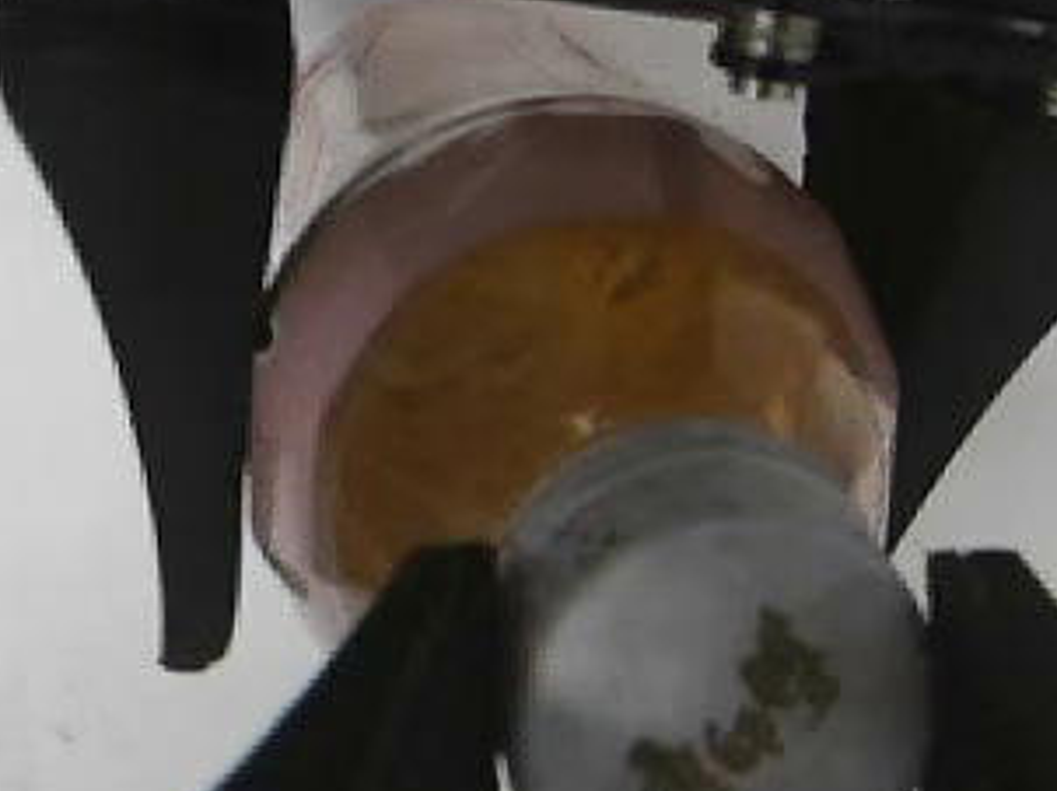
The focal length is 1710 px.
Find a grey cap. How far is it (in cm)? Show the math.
Position in the image: (722, 677)
Endpoints: (518, 675), (924, 667)
Span in pixels = sqrt((924 - 518)^2 + (675 - 667)^2) = 406 px
Physical span ≈ 2.6 cm
Depth = focal length * physical span / span in pixels = 1710 * 2.6 / 406 = 11.0 cm
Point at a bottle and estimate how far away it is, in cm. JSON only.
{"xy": [575, 341], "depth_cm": 13.5}
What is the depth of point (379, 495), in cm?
13.7
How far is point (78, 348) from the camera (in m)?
0.30
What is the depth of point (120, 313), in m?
0.15
